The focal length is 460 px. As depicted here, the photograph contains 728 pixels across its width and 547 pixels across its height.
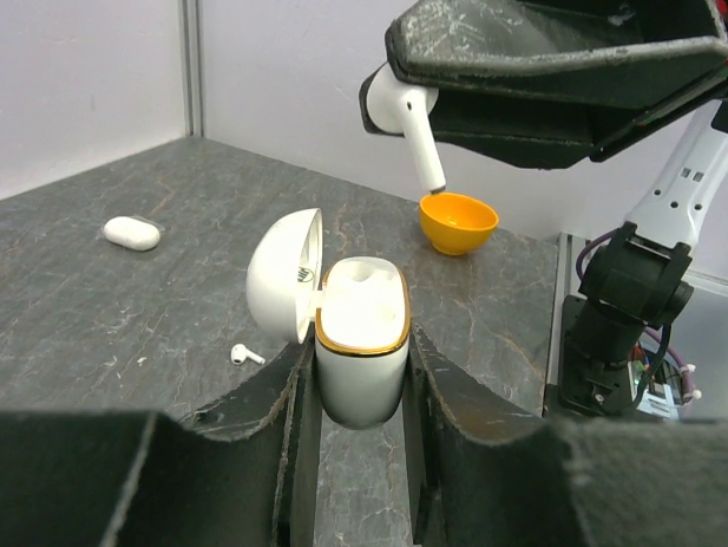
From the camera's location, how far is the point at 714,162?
39.0 centimetres

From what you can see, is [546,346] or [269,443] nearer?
[269,443]

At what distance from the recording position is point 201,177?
0.74m

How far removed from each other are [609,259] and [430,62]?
0.40 metres

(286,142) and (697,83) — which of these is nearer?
(697,83)

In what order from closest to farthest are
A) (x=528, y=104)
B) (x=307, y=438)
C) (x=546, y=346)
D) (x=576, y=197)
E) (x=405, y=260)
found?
1. (x=307, y=438)
2. (x=528, y=104)
3. (x=546, y=346)
4. (x=405, y=260)
5. (x=576, y=197)

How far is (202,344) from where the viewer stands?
444 millimetres

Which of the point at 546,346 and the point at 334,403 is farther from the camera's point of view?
the point at 546,346

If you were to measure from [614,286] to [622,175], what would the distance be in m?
0.35

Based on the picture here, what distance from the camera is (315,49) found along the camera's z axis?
77.3 cm

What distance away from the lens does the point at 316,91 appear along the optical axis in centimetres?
80.7

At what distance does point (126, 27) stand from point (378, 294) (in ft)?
2.68

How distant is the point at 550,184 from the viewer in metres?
0.73

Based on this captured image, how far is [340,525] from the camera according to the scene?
32.0cm

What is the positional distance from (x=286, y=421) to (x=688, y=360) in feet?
1.98

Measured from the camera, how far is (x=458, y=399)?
0.09 meters

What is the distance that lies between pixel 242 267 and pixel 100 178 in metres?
0.32

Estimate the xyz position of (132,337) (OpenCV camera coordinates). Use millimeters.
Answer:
(-218, 60, 437)

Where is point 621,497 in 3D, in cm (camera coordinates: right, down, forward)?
(1.7, 1.5, 3.0)

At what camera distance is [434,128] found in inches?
4.63

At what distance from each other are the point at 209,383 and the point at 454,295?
307mm

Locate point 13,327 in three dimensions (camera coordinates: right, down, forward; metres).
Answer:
(-0.323, 0.050, 0.425)

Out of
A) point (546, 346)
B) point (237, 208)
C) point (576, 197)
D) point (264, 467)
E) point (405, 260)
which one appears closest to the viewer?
point (264, 467)
